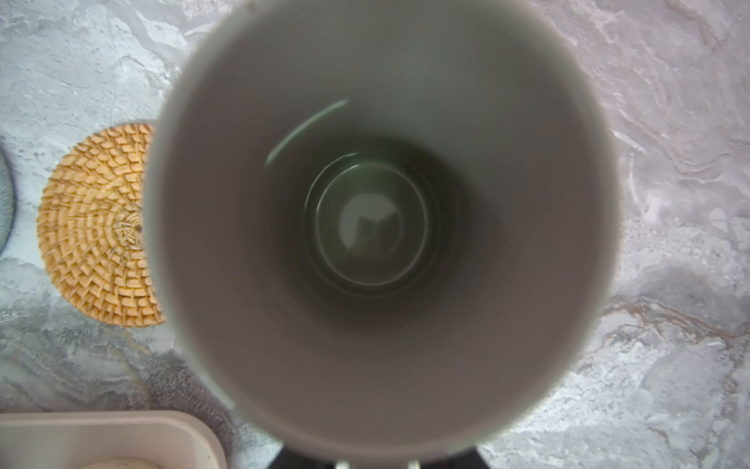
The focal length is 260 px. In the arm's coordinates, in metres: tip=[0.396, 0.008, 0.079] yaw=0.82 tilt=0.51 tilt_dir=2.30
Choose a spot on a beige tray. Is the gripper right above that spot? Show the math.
Beige tray: at (74, 440)
Spot straight below the gripper: (368, 322)
Error right in the picture ~ -0.165 m
Error up in the picture ~ -0.057 m
Picture right, in the arm's axes = (cos(yaw), sin(yaw)) = (cos(0.82), sin(0.82)) = (0.682, 0.731)
Picture up, in the arm's axes = (-sin(yaw), cos(yaw)) = (-0.731, 0.682)
Move = error right * picture right + error up * picture up = -0.165 * (0.682, 0.731) + (-0.057) * (-0.731, 0.682) = (-0.071, -0.159) m
Target = tip + move = (0.396, 0.008) + (-0.071, -0.159) = (0.325, -0.151) m
Length of the move = sqrt((-0.071)**2 + (-0.159)**2) = 0.174 m
Lined up (within 0.02 m)? 0.174 >= 0.02, so no
